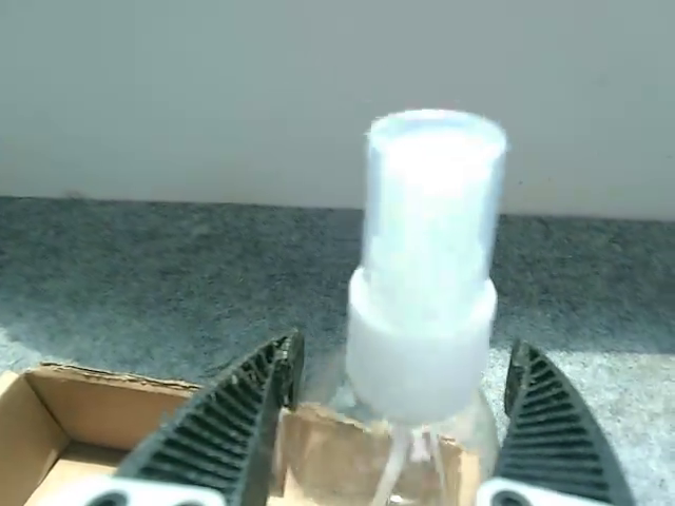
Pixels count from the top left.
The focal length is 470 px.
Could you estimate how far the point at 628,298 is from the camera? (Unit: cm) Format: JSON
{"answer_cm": 24.5}
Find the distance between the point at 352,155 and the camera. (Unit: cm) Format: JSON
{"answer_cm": 28.8}
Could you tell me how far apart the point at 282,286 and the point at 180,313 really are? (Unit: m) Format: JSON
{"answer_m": 0.052}
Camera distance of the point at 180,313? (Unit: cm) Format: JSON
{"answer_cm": 23.5}
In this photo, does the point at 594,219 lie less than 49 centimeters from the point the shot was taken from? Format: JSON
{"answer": true}
